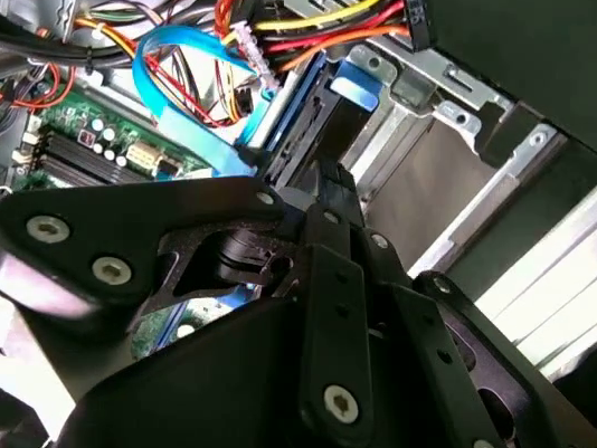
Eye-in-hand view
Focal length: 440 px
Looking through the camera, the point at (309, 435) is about 6.0 centimeters away.
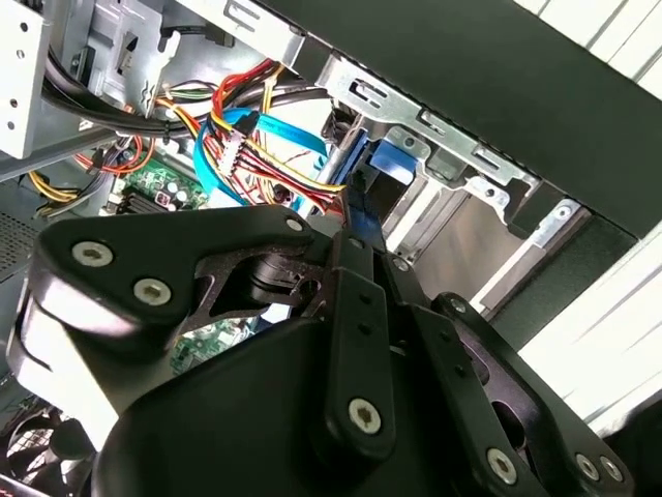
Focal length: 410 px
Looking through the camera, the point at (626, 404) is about 38.4 centimeters away.
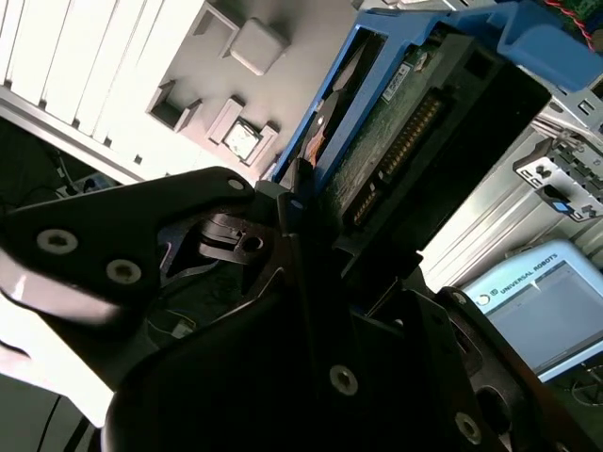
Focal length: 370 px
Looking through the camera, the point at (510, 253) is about 48.1 centimeters away.
